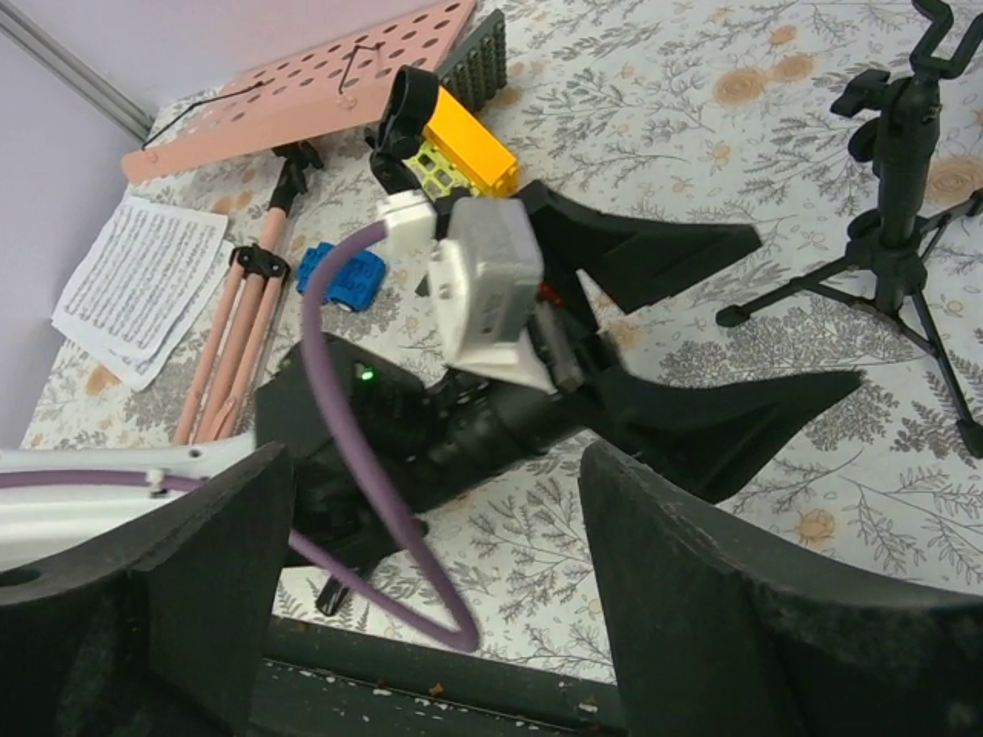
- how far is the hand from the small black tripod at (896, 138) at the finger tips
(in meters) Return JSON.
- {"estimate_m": 0.262}
